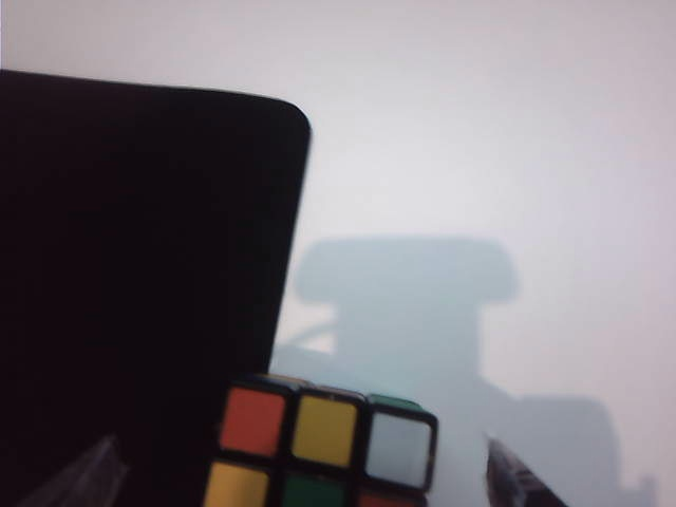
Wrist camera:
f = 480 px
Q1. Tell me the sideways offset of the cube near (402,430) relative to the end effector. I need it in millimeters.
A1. Lining my fingers up with the cube near (402,430) takes a sideways move of 24 mm to the right.

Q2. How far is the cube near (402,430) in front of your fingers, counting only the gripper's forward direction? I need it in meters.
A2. The along-axis distance from the fingertips to the cube near (402,430) works out to 0.02 m.

